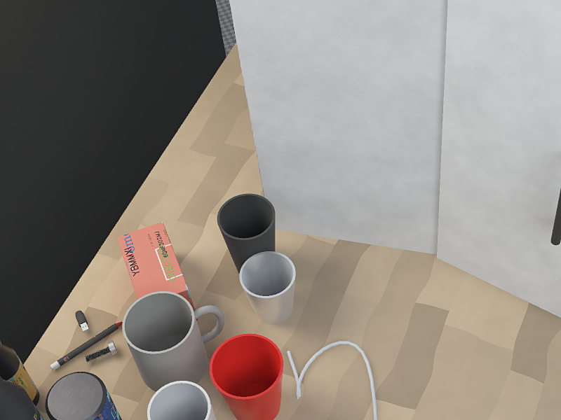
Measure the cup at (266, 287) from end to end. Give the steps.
Real span ≈ 9.5 cm
Opposite edges: (264, 321), (269, 251)
Span in pixels = sqrt((269 - 264)^2 + (321 - 251)^2) = 70 px
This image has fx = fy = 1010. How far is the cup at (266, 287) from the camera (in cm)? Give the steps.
Distance from the camera = focal length * real span / span in pixels = 1010 * 9.5 / 70 = 137.1 cm
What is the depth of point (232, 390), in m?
1.274
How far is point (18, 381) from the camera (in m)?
1.254
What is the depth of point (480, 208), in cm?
125.0
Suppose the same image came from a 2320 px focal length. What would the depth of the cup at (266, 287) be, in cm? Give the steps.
Distance from the camera = focal length * real span / span in pixels = 2320 * 9.5 / 70 = 314.9 cm
